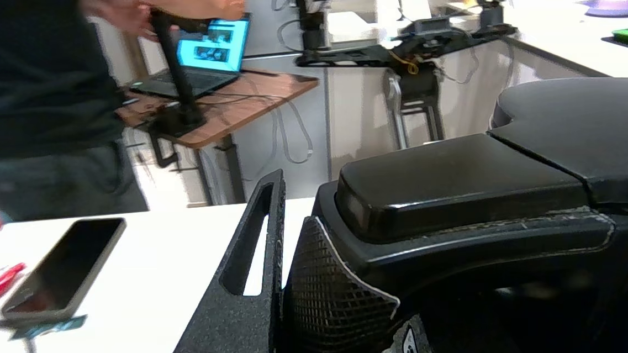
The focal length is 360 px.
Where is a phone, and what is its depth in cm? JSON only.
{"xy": [46, 299], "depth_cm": 37.4}
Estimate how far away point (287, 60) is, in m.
1.442
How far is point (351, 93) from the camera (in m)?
1.715
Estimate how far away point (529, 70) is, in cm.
128.2
